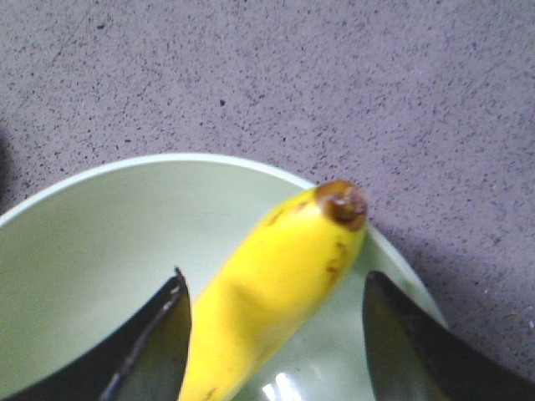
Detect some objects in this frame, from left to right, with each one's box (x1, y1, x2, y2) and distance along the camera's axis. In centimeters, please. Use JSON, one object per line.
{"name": "light green bowl", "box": [0, 154, 441, 401], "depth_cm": 19.0}
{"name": "yellow banana", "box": [179, 180, 366, 401], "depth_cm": 13.4}

